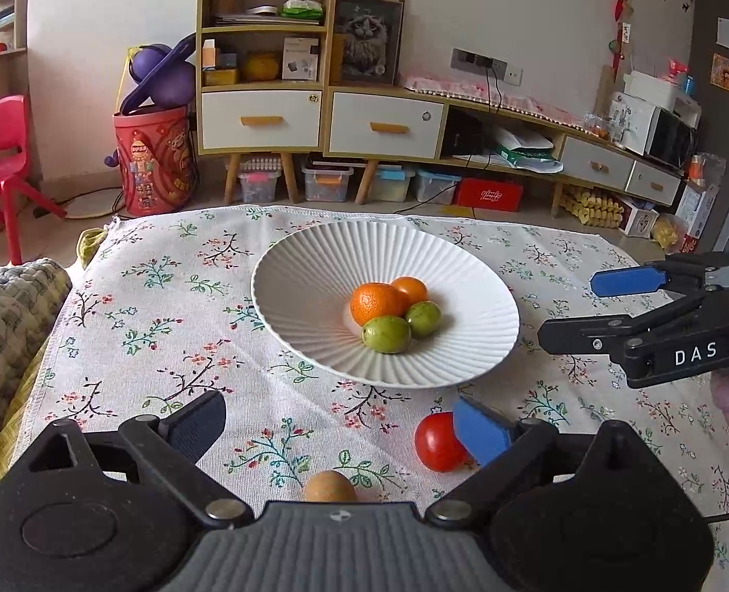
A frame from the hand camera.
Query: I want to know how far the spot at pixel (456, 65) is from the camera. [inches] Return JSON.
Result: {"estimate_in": 49.7}
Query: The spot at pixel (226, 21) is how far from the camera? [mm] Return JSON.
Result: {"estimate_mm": 861}
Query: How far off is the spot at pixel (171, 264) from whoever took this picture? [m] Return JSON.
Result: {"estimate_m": 0.331}
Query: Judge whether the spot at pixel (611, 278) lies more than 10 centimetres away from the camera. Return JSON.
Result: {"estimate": true}
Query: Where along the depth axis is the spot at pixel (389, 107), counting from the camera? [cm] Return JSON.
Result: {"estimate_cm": 108.1}
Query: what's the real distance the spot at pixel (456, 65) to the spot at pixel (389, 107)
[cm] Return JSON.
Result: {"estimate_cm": 46.2}
